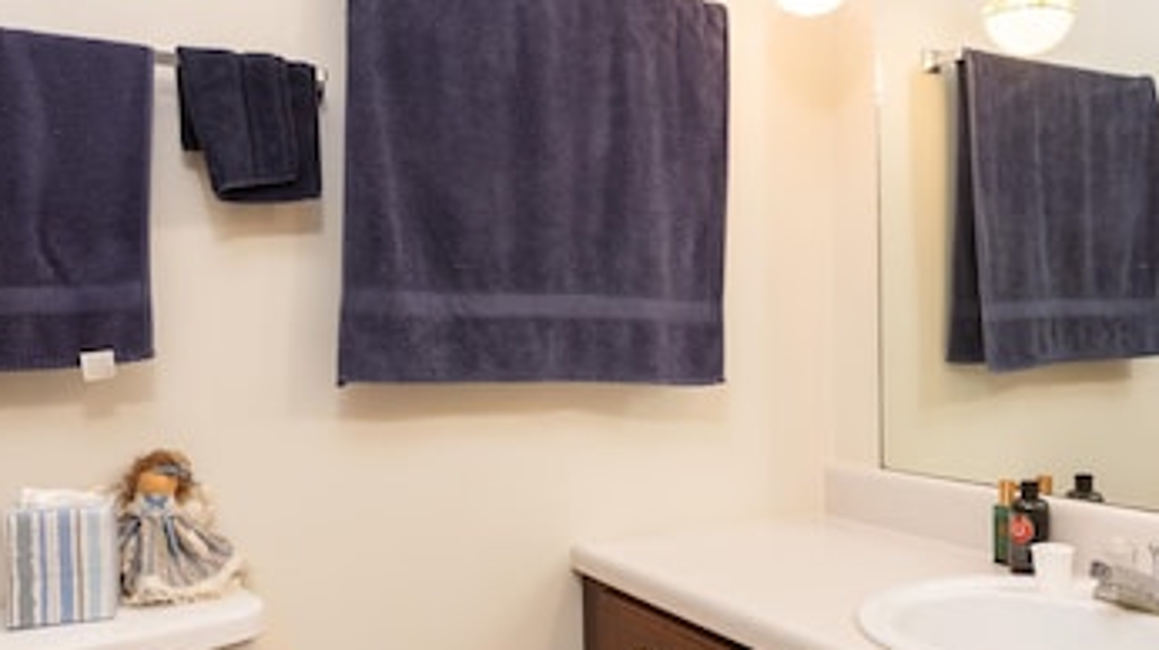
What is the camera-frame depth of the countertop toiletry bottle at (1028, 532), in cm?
156.1
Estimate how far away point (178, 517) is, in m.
1.405
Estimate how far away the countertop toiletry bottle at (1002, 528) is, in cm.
160.0
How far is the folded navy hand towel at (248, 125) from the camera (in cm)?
146.7
